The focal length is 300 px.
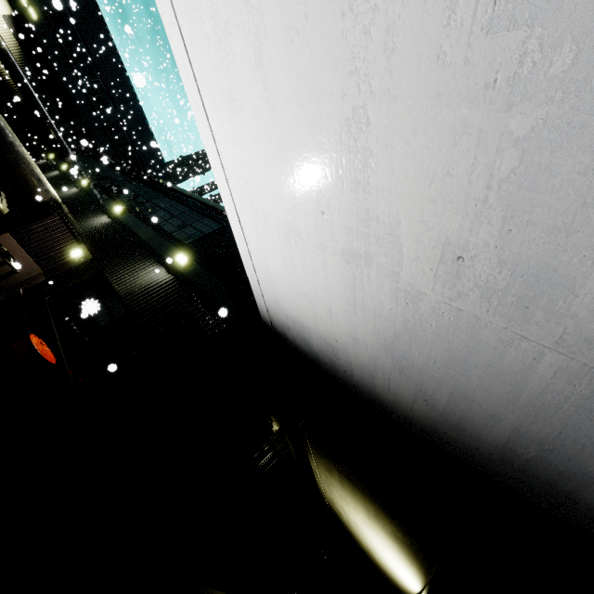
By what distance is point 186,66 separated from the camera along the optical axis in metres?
2.56

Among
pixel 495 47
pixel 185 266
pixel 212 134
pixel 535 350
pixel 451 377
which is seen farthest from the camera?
pixel 185 266

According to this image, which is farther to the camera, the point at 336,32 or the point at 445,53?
the point at 336,32

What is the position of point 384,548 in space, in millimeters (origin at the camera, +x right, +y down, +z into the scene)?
(2215, 6363, 7500)

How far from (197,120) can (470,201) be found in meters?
2.68

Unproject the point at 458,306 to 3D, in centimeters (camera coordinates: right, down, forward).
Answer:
(98, 6, 180)

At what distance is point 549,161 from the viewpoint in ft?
3.70

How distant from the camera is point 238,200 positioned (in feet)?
10.5

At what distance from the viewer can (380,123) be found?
1.55 m

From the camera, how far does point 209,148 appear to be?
9.98 ft

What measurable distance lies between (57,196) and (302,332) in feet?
52.6

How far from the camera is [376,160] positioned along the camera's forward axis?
168 cm

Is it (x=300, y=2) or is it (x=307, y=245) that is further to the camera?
(x=307, y=245)

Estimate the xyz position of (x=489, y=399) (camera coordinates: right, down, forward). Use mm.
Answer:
(1316, 701, 2029)

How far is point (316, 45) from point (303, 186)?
2.81 feet

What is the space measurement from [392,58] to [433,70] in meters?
0.21

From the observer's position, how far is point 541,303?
1.43 metres

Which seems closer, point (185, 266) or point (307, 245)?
point (307, 245)

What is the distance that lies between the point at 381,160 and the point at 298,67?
0.75m

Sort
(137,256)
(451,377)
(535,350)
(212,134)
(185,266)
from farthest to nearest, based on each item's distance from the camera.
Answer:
(137,256)
(185,266)
(212,134)
(451,377)
(535,350)

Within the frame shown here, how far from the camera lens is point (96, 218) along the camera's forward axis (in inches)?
460

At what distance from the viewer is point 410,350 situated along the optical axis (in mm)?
2383

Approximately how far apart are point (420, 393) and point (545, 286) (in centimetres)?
152
